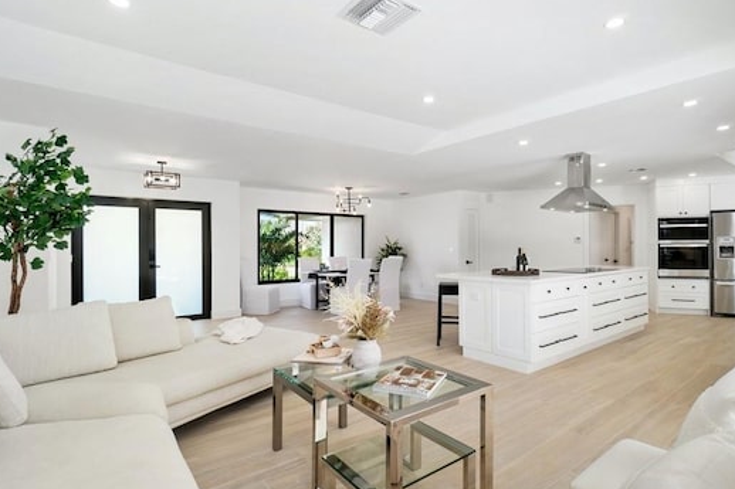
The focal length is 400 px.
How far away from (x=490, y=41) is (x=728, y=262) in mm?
6513

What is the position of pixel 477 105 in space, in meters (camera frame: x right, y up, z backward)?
(1.05, 1.32, -3.78)

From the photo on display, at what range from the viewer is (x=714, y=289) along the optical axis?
6.35 meters

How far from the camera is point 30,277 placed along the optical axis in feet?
16.9

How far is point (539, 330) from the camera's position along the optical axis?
12.4 feet

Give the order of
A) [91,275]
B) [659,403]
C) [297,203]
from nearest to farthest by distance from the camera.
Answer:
[659,403], [91,275], [297,203]

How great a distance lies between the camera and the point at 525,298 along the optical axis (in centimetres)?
379

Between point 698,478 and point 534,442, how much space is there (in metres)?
2.05

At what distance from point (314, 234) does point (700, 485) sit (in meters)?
8.63

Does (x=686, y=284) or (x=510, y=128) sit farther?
(x=686, y=284)

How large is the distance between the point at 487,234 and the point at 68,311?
7.74 meters

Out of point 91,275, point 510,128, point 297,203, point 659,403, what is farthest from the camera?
point 297,203

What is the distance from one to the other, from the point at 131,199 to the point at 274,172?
2237 millimetres

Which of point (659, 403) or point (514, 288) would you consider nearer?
point (659, 403)

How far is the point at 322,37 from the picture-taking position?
2.69 metres

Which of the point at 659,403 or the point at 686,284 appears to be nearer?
the point at 659,403

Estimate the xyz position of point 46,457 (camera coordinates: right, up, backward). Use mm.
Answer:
(-1161, -776, -1560)

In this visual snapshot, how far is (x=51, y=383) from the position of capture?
2.39m

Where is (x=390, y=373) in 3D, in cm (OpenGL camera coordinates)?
(13, -67, -209)

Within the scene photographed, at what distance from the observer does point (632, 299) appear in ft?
16.6

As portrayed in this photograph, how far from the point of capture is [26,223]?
107 inches

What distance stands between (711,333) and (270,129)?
6.13 m

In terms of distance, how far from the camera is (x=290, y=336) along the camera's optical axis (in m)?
3.49
